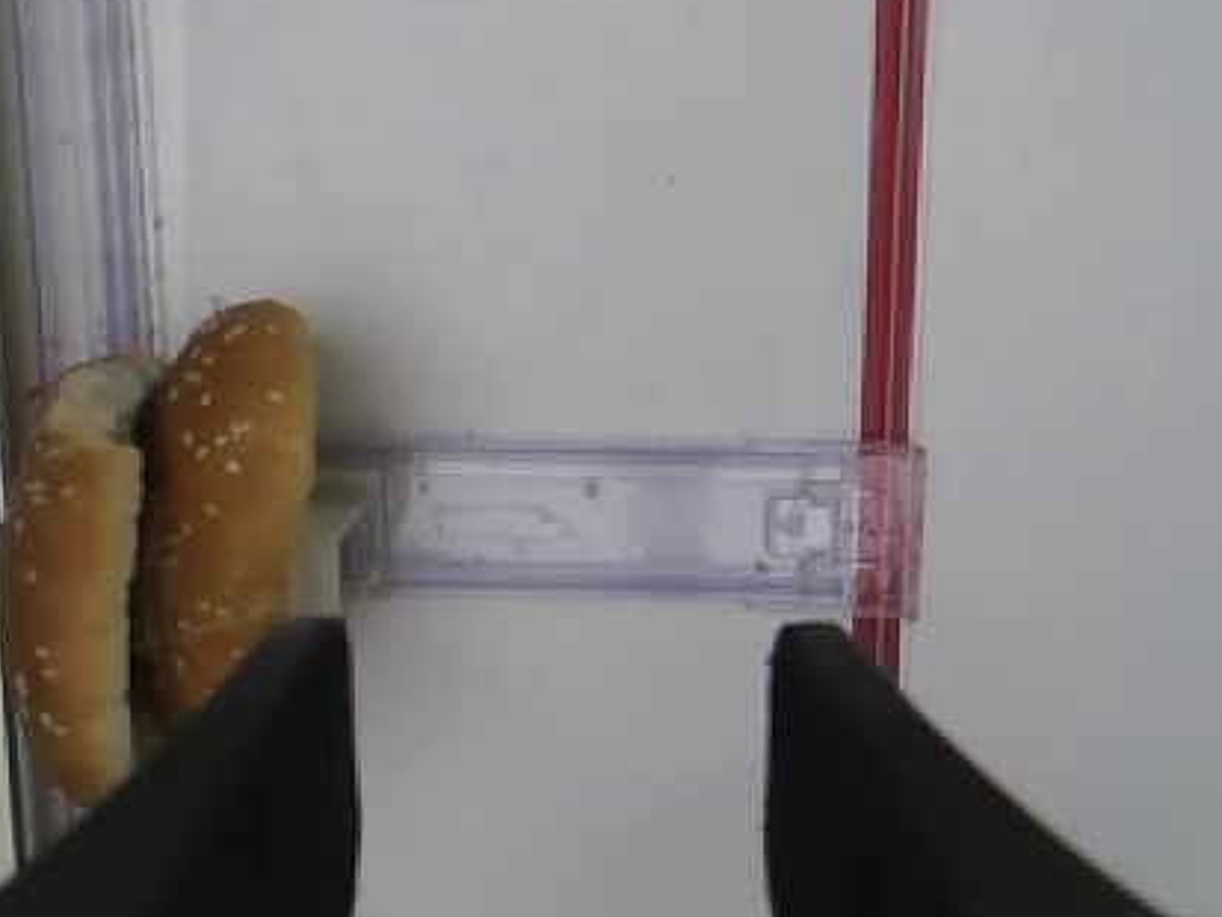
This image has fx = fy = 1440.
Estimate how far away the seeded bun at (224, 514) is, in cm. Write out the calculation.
True size: about 2.7 cm
Edge pixels: (148, 509), (304, 520)
Apparent size = sqrt((304 - 148)^2 + (520 - 509)^2) = 156 px
Depth = focal length * true size / apparent size = 1440 * 2.7 / 156 = 24.9 cm
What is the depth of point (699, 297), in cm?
30.7
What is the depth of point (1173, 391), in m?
0.305
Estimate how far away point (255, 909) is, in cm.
8.8
